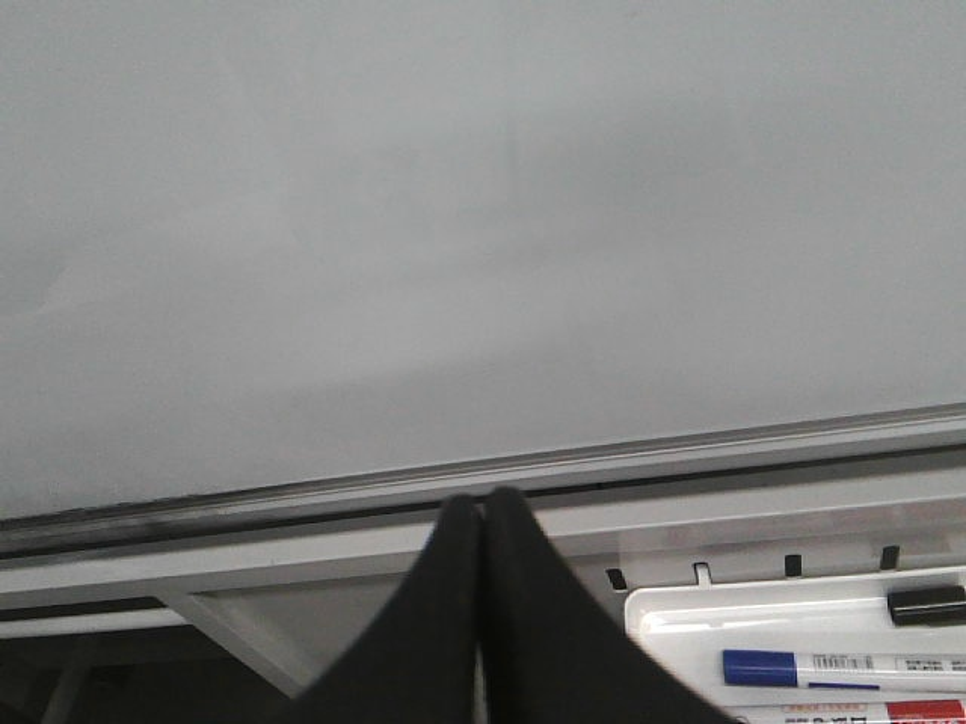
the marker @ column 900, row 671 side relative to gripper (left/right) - Right.
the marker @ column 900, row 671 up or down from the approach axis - Down.
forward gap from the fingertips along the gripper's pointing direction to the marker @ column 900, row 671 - 14 cm.
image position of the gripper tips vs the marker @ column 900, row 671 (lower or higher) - Higher.
